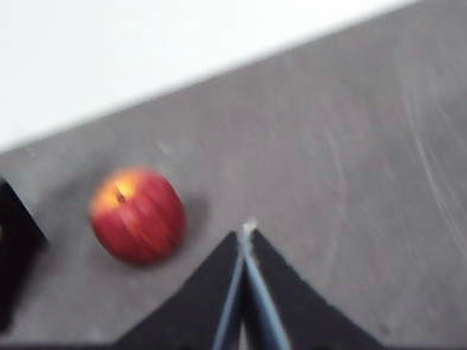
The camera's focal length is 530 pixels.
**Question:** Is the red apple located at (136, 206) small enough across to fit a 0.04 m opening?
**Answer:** No.

